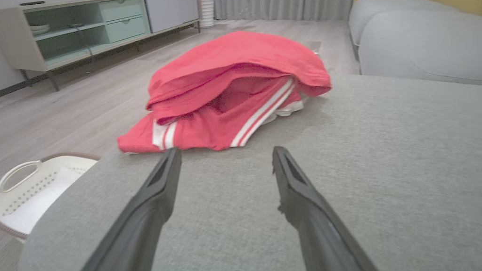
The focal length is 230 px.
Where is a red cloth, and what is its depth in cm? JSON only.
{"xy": [237, 81], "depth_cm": 24.9}
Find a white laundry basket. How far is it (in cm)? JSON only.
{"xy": [12, 216], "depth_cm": 51.8}
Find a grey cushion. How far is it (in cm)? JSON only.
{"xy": [450, 46], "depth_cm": 58.3}
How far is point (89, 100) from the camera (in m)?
1.323
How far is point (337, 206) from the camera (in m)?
0.182
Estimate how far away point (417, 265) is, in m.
0.143
